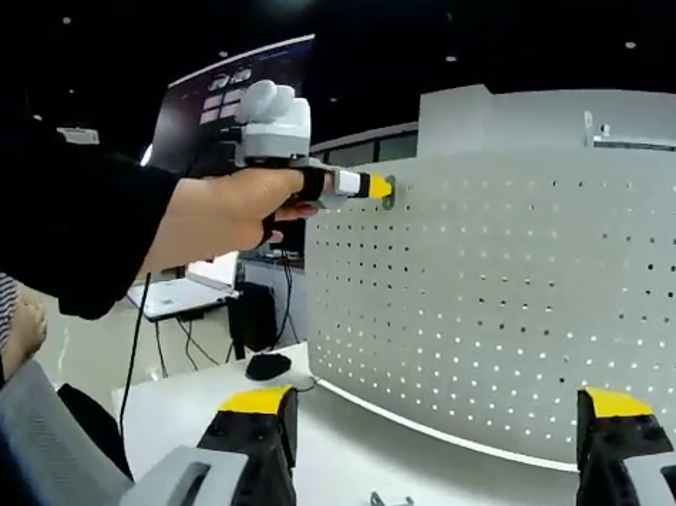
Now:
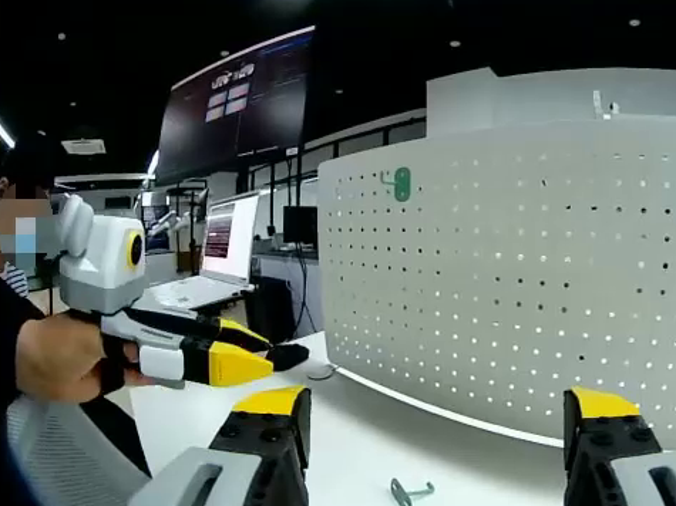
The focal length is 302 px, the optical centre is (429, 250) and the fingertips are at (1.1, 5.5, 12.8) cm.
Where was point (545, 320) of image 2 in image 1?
[529, 343]
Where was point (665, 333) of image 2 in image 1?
[647, 356]
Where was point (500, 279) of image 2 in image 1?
[484, 301]
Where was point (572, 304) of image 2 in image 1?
[557, 328]
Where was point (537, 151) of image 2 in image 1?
[527, 176]
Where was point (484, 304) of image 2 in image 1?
[468, 325]
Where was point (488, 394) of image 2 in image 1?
[468, 412]
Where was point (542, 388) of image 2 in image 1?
[523, 408]
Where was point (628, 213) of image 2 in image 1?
[615, 241]
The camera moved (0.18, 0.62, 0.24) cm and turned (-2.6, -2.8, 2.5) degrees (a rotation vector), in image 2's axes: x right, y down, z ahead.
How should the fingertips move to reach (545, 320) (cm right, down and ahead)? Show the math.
Match in image 1: (529, 343)
Lens distortion: small
Corrected for the turn = (529, 343) rotated by (2.6, 2.8, -2.5) degrees = (548, 325)
Shift in y = 325 - 320 = 5 px, too small to triangulate
Depth ≈ 29.5 cm
Right of the camera ≈ 12.2 cm
Down from the camera ≈ 7.3 cm
From the fingertips = (right, down, depth) - fingertips = (12.2, 7.3, 29.5) - (1.1, 5.5, 12.8) = (11.1, 1.8, 16.7) cm
Between the fingers? no
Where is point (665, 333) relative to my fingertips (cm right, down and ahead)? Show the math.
Match in image 1: (647, 356)
Lens distortion: too large to triangulate
Depth ≈ 22.3 cm
Right of the camera ≈ 23.4 cm
Down from the camera ≈ 8.2 cm
From the fingertips = (right, down, depth) - fingertips = (23.4, 8.2, 22.3) - (1.1, 5.5, 12.8) = (22.3, 2.7, 9.5) cm
Between the fingers? no
